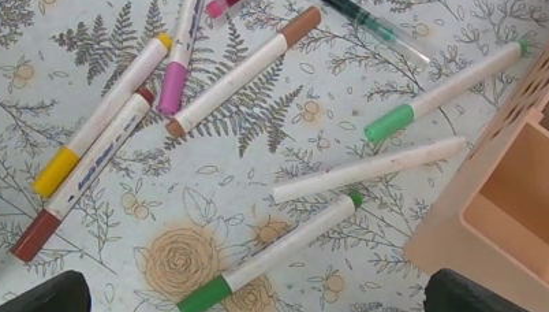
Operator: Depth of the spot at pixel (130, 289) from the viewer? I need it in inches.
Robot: 12.9 inches
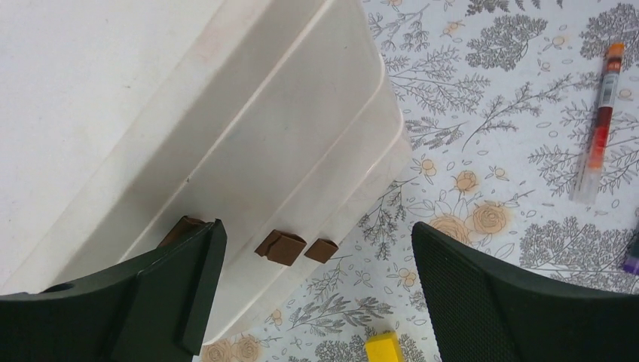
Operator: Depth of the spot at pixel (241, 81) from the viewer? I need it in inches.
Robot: 4.5 inches
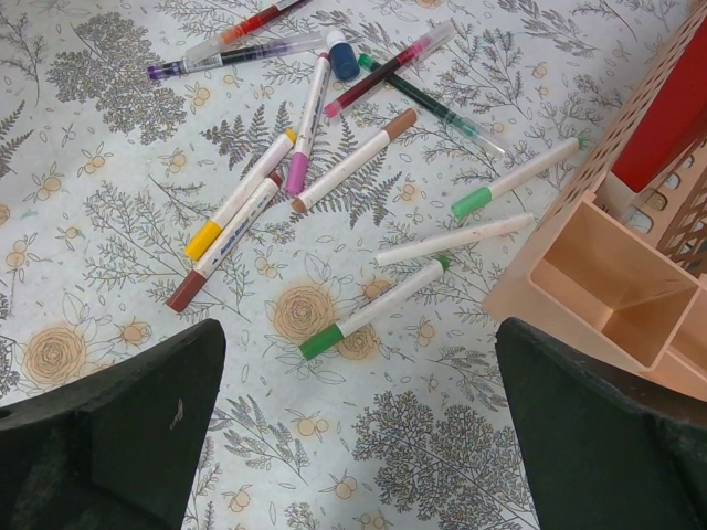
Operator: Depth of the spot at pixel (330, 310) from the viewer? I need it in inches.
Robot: 13.5 inches
